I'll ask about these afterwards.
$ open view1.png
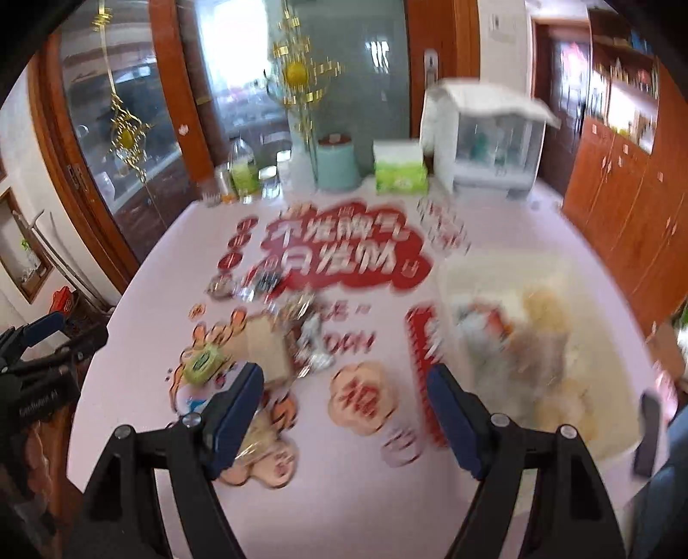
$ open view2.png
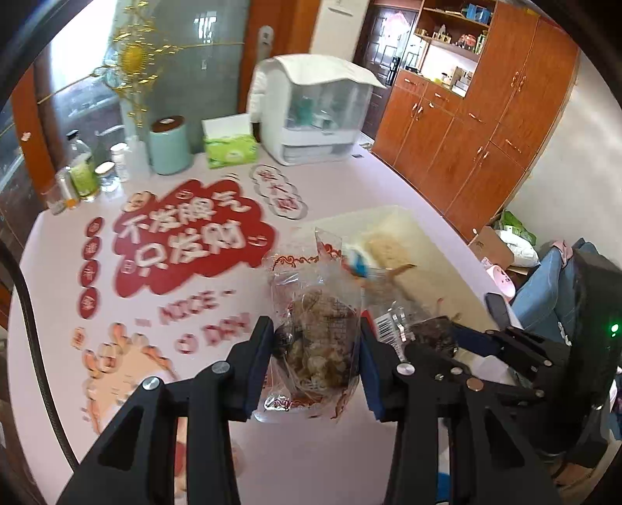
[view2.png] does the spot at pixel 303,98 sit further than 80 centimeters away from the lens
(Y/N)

N

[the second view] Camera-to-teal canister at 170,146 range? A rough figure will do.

The camera is 45 centimeters from the teal canister at 170,146.

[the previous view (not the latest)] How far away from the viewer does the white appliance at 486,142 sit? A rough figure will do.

Somewhere near 45 centimeters.

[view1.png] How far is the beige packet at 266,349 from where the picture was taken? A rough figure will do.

The depth is 34 centimeters.

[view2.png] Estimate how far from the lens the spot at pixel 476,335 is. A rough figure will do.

Estimated at 15 centimeters.

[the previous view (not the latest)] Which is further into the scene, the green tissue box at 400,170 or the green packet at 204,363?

The green tissue box lies farther out.

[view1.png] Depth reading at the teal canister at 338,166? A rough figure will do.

59 centimeters or so.

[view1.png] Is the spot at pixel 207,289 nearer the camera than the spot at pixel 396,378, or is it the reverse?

The spot at pixel 396,378 is closest.

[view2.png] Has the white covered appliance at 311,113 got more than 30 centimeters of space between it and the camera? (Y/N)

Y

